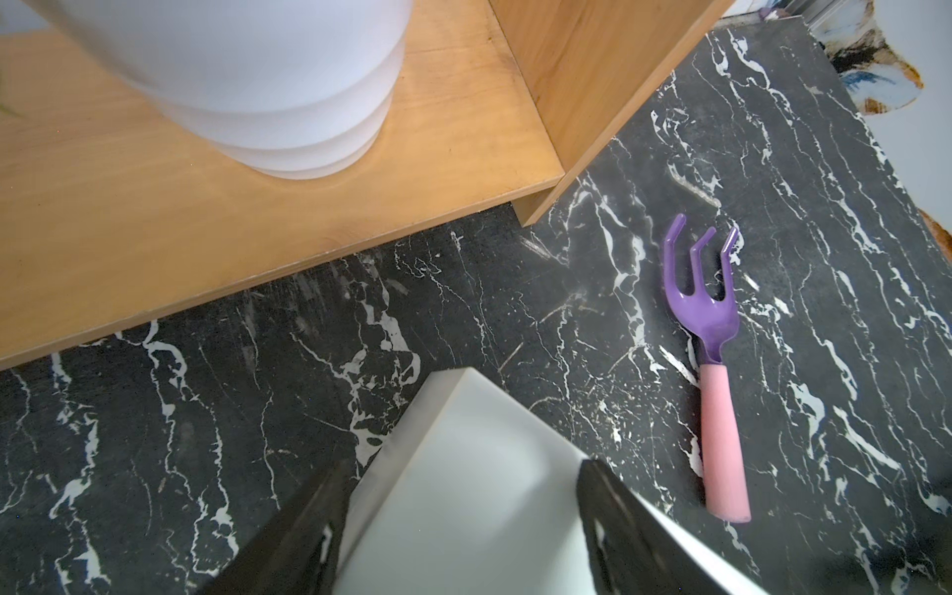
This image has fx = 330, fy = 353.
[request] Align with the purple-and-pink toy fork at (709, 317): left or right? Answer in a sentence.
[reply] From the hand's current position, the purple-and-pink toy fork at (709, 317) is to the right.
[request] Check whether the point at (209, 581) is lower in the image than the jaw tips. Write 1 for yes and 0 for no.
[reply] 1.
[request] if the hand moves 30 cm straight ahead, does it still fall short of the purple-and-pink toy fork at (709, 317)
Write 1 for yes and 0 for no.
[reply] 0
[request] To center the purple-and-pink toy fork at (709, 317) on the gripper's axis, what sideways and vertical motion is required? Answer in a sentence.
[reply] The in-plane displacement from the gripper axis to the purple-and-pink toy fork at (709, 317) amounts to 19.5 cm to the right and 4.9 cm down.
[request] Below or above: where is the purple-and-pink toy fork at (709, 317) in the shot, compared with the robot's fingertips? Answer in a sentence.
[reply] The purple-and-pink toy fork at (709, 317) appears above the robot's fingertips in the shot.
